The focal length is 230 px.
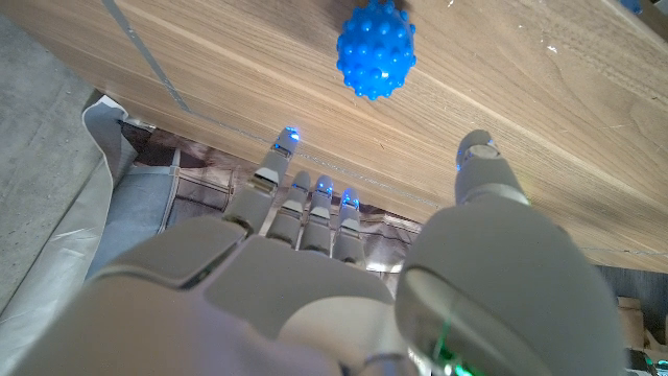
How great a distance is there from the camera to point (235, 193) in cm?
71.3

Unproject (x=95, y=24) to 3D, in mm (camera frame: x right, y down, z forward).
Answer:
(-317, -207, 305)

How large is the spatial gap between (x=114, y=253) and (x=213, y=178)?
0.295 m

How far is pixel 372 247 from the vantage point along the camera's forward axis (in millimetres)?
837

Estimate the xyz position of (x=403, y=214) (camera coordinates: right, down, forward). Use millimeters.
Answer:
(240, 63, 858)

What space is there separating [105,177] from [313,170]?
526 mm

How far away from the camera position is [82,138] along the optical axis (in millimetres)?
562

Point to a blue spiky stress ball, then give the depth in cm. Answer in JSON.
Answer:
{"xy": [377, 55], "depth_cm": 15.8}

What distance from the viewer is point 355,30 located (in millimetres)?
159

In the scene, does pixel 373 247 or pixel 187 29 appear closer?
pixel 187 29

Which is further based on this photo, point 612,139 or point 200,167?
point 200,167

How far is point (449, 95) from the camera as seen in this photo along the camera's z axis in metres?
0.246

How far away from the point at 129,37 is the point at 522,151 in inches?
21.03

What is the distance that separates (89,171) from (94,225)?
0.139 metres

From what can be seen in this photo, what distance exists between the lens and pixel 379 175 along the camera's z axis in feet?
1.782

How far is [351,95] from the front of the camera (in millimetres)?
293

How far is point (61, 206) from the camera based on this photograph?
22.26 inches

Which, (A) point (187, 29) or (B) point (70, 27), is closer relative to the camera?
(A) point (187, 29)
